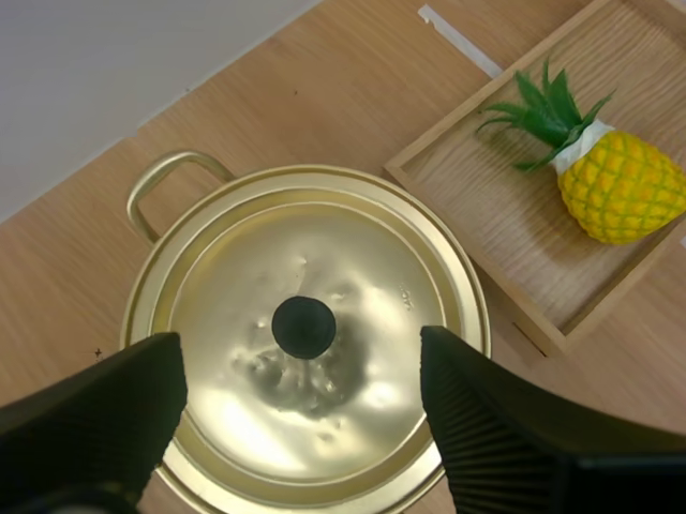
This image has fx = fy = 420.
Of the knob at pixel [302, 327] and the lid at pixel [323, 269], the one sitting further away is the lid.
The z-distance from the camera to the tray at pixel [505, 246] is 27.3 cm.
Comparing how far the surface at [634, 93] and the surface at [38, 94] are from the camera, the nearer is the surface at [38, 94].
Seen from the camera, the surface at [153, 205] lies further off than the surface at [430, 262] by about 8.0 cm.
The range from the camera to the surface at [18, 94] is 22.5 cm.
